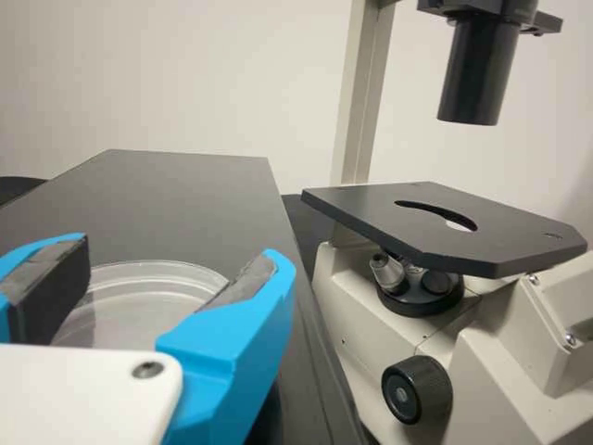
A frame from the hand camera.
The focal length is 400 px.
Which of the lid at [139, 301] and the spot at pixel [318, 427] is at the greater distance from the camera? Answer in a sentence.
Measured from the camera, the farther of the lid at [139, 301] and the spot at pixel [318, 427] is the lid at [139, 301].
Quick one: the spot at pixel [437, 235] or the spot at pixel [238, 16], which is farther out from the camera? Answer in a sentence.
Of the spot at pixel [238, 16] and the spot at pixel [437, 235], the camera is farther from the spot at pixel [238, 16].
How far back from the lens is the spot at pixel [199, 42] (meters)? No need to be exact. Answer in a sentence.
In this image, the depth of the spot at pixel [199, 42] is roughly 0.88 meters.
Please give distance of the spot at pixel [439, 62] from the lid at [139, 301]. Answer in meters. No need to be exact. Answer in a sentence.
The distance of the spot at pixel [439, 62] from the lid at [139, 301] is about 0.85 meters.
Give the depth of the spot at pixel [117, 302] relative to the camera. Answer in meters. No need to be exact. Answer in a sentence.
The spot at pixel [117, 302] has a depth from the camera of 0.20 meters.
